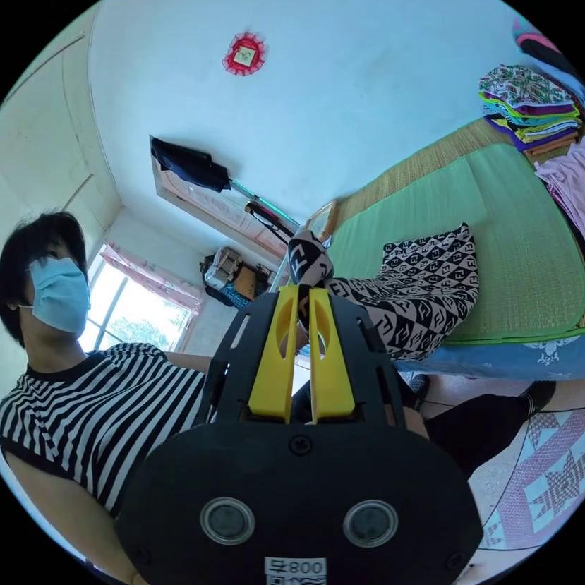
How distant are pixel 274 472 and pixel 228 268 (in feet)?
10.968

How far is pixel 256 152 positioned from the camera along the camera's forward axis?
1.408 m

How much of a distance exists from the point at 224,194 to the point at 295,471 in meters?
2.498

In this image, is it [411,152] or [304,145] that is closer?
[411,152]

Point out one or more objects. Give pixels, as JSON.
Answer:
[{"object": "window", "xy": [137, 315]}, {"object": "striped shirt", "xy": [94, 414]}, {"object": "green woven mat", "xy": [517, 231]}, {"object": "patchwork rug", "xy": [553, 477]}]

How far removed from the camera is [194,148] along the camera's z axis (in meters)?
1.504

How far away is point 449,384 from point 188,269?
439.3cm

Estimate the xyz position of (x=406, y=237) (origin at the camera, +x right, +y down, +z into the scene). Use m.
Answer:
(0.482, -0.236, 0.742)

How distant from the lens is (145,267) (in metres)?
3.410

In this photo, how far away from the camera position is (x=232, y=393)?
0.064m

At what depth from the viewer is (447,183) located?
2.061 ft

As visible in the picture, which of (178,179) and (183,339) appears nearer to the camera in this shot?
(178,179)

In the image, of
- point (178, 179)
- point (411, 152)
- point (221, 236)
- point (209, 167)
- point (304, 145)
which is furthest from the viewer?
point (221, 236)

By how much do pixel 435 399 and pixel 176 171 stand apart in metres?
2.754

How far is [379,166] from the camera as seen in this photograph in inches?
44.92

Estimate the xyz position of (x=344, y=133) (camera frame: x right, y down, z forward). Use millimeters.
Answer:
(321, -1032, 1028)

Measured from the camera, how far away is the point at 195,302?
3.803 metres

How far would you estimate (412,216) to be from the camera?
75.9 cm
